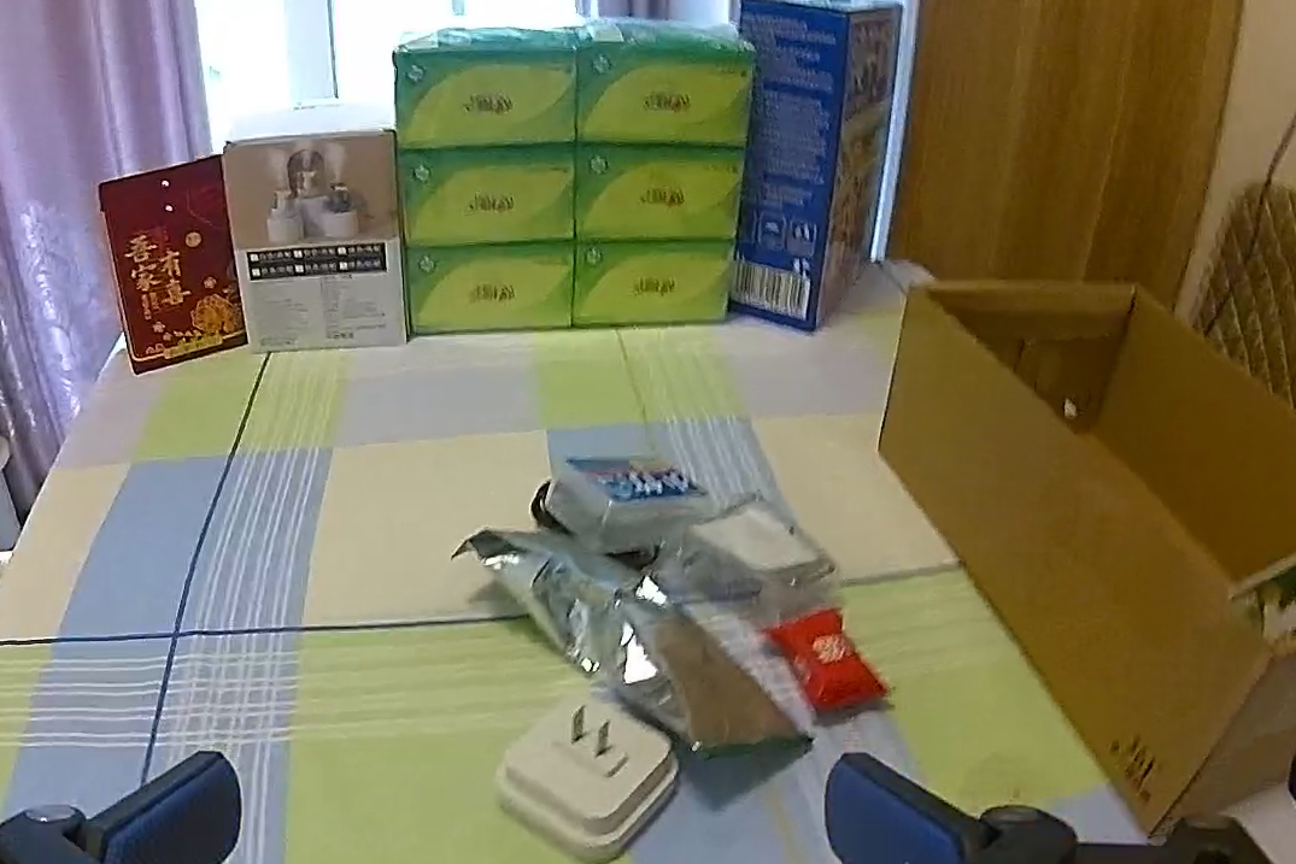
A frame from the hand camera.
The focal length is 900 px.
If the robot shifts sideways to the camera's left, does it go away from or toward the cardboard box at 1131,540?
away from
After turning this image 90 degrees to the left, is the cardboard box at 1131,540 in the top or bottom half?
top
